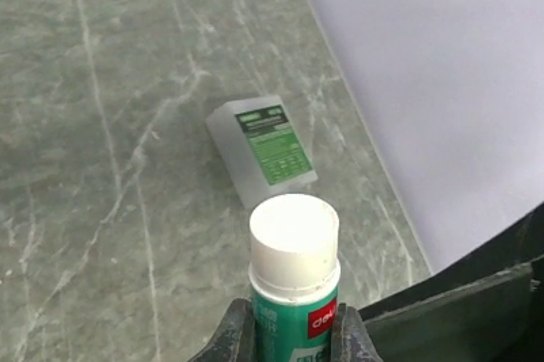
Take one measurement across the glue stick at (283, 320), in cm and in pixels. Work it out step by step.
Physical span: about 1.7 cm
Edges: (255, 320), (333, 320)
Span in the image = 333 - 255 = 78 px
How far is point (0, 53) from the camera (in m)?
0.482
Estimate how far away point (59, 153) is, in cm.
49.2
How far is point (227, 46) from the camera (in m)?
0.680
